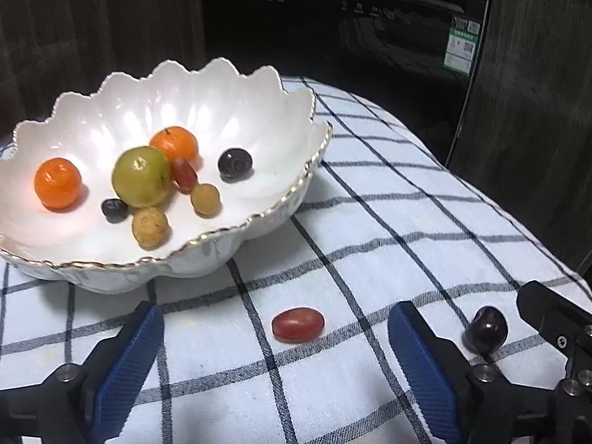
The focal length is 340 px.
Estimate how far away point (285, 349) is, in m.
0.18
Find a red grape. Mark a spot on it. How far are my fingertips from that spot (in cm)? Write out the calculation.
Where the fingertips would meet: pixel (272, 304), depth ≈ 13.1 cm
Red grape: pixel (297, 325), depth ≈ 17.8 cm
Ahead = object depth - fingertip depth = 17.8 - 13.1 = 4.7 cm
Right of the fingertips ≈ 1.3 cm
Down from the fingertips ≈ 2.5 cm
Total distance = √(ahead² + right² + down²) = √(4.7² + 1.3² + 2.5²) = 5.5 cm
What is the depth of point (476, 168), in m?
0.48
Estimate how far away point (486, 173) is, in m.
0.47
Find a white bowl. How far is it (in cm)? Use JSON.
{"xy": [148, 264], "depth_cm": 15.5}
